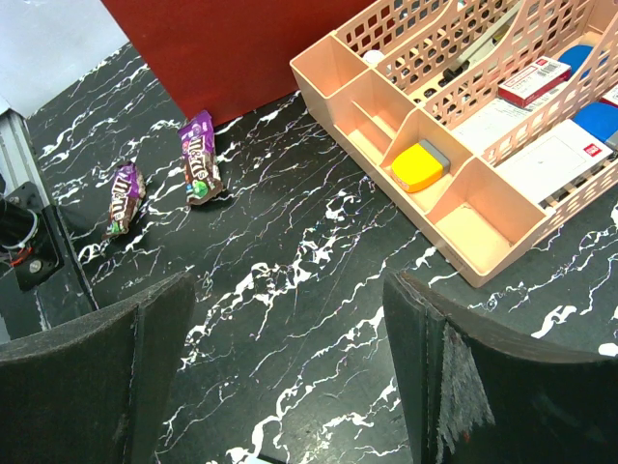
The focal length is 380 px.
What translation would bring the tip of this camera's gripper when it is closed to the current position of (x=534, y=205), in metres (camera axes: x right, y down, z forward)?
(0.195, -0.042, 0.165)

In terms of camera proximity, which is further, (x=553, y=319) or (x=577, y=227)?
(x=577, y=227)

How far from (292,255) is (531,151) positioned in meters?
0.280

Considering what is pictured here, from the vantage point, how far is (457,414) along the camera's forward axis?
0.273 ft

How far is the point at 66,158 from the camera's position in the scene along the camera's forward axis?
0.637m

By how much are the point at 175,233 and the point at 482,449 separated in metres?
0.490

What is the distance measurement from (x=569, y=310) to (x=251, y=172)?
0.396 meters

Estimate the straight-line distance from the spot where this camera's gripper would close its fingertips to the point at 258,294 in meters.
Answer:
0.305

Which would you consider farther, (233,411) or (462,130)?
(462,130)

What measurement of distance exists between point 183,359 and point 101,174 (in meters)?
0.341

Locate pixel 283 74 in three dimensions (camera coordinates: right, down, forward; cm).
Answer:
(-3.7, -22.3, 52.7)

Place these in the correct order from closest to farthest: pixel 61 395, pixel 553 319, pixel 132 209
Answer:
pixel 61 395 → pixel 553 319 → pixel 132 209

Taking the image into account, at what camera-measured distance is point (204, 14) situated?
43.0cm

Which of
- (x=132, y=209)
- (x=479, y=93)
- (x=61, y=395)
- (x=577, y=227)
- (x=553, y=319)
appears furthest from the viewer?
(x=132, y=209)

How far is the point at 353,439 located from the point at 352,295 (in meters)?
0.141

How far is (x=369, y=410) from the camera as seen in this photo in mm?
366

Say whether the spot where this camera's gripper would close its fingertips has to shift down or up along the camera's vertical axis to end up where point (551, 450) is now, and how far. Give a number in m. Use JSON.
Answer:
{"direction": "down", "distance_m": 0.016}

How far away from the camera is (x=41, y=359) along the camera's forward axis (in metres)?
0.063

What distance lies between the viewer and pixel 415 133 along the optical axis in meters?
0.410

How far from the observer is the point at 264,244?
470mm

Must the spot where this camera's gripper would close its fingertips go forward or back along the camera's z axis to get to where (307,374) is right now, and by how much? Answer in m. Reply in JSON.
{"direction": "forward", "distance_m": 0.246}

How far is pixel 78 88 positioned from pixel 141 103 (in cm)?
17.3

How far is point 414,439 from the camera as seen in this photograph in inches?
4.47

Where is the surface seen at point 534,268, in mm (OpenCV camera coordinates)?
(226, 33, 378)

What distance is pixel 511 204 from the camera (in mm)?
346

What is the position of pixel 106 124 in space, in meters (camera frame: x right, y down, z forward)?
(-0.347, -0.190, 0.644)

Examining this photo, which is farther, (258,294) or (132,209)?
(132,209)
